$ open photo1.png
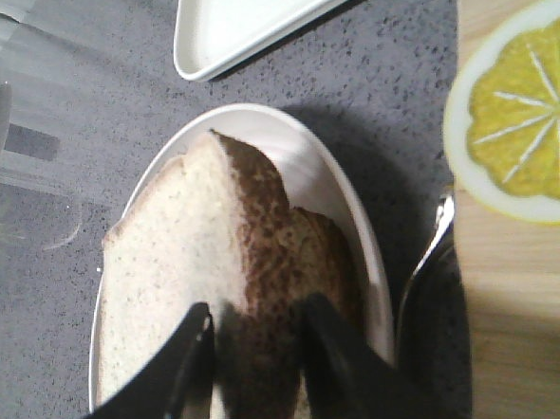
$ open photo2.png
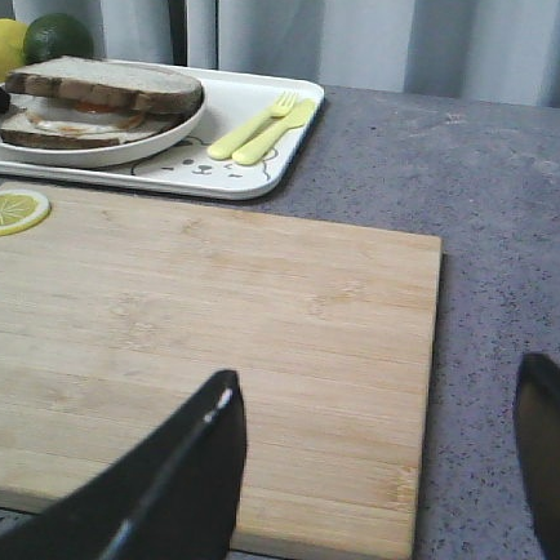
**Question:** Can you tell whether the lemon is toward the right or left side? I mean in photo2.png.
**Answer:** left

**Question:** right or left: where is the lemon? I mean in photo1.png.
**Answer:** right

